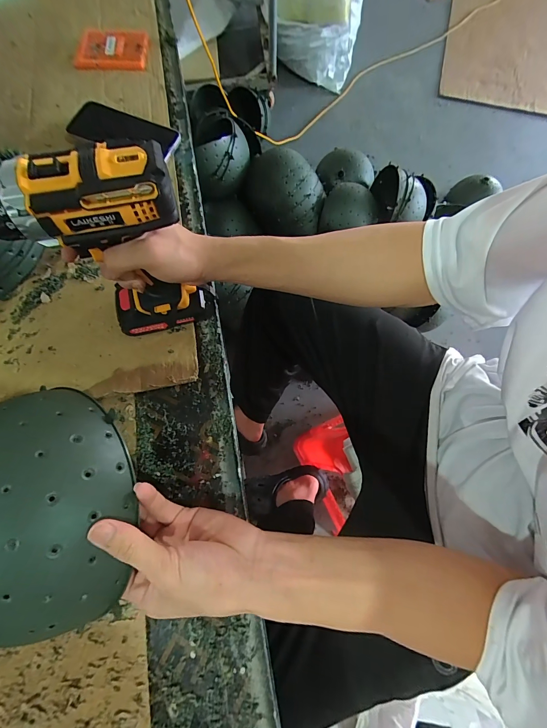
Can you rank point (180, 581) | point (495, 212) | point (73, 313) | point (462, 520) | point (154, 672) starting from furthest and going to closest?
point (73, 313) → point (462, 520) → point (154, 672) → point (495, 212) → point (180, 581)

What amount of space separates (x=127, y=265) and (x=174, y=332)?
138 mm

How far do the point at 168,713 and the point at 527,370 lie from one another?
1.537 ft

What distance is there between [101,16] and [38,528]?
981 millimetres

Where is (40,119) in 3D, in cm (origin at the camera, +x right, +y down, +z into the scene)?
(-41.2, -43.2, 55.8)

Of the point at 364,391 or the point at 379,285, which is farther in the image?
the point at 364,391

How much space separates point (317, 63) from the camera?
1825mm

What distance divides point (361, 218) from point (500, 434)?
0.744 meters

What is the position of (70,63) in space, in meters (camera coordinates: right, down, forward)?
(-0.383, -0.567, 0.595)

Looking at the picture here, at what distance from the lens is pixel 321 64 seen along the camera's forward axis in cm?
181.8

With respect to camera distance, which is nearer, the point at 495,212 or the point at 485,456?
the point at 495,212

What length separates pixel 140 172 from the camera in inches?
9.10

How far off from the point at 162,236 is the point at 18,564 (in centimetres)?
26.8

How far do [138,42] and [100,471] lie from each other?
0.793 meters

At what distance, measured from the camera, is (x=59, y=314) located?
423mm

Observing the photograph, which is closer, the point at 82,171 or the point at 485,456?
the point at 82,171

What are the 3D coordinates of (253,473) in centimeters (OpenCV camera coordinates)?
(-6.6, 36.8, 105.6)

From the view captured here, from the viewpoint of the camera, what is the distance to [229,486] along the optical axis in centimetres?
35.8

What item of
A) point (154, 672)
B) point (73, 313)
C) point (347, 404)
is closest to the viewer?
point (154, 672)

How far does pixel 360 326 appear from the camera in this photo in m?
0.509

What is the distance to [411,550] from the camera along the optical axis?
284mm

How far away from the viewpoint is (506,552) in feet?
1.118

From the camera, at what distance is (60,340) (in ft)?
1.343
